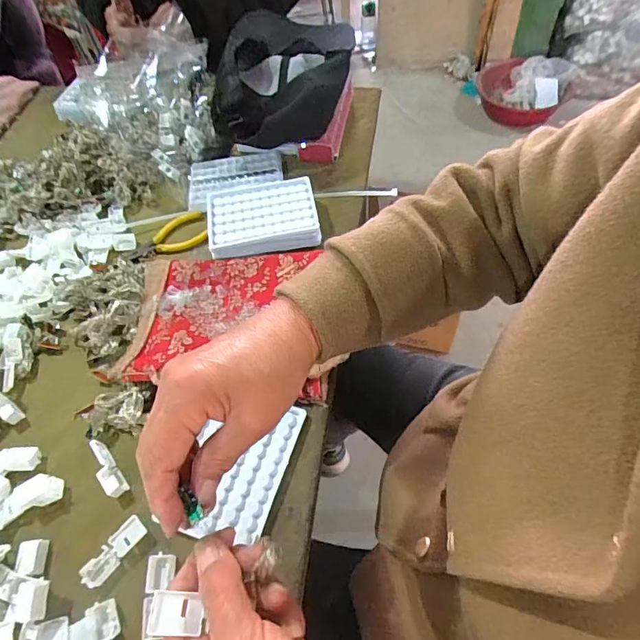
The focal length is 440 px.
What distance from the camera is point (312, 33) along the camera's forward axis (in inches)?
26.38

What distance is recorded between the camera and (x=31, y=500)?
370mm

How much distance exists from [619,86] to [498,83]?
18.00 inches

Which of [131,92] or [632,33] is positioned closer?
[131,92]

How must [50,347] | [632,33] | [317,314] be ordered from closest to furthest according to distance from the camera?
[317,314]
[50,347]
[632,33]

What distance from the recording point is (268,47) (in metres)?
0.60

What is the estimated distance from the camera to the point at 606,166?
222mm

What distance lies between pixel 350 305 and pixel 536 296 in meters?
0.10

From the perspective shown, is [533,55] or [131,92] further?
[533,55]

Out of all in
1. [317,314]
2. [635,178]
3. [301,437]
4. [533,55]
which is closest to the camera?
[635,178]

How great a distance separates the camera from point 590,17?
4.926ft

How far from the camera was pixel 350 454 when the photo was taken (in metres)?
1.05

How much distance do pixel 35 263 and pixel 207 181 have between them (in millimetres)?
233

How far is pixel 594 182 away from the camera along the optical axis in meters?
0.23

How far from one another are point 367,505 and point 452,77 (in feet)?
6.13

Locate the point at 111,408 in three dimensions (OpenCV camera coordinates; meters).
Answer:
(-0.199, 0.085, 0.415)

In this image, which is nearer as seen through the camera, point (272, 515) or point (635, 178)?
point (635, 178)

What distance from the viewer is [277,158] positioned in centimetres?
59.0

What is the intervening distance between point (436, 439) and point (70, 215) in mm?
534

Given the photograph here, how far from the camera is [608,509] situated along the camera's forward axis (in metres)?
0.18

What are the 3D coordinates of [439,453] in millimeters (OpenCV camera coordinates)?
(107, 120, 390)

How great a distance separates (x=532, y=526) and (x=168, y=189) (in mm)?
549

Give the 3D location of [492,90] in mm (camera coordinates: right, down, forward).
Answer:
(655, -875, 1658)
